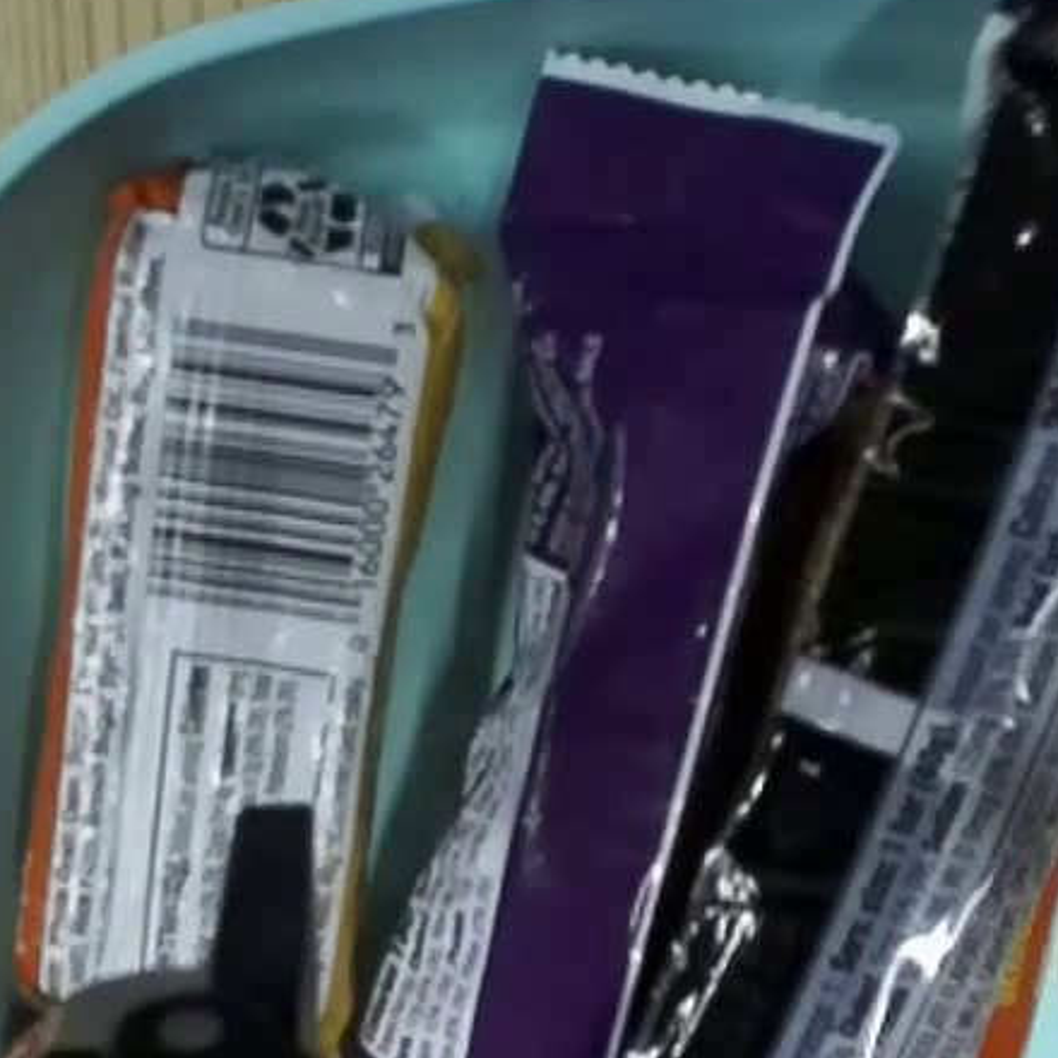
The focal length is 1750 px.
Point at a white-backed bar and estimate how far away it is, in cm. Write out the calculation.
Location: (265, 501)
Edge pixels: (68, 562), (388, 617)
Size in pixels = √((388 - 68)² + (617 - 562)²) = 325 px
Real size ≈ 3.7 cm
Depth = focal length × real size / size in pixels = 1750 × 3.7 / 325 = 19.9 cm
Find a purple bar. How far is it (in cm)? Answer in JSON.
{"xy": [652, 472], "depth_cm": 18.5}
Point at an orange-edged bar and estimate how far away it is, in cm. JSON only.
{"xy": [1003, 1054], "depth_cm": 19.8}
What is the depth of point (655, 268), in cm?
18.7
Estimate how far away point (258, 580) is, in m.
0.200
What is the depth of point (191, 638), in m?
0.202
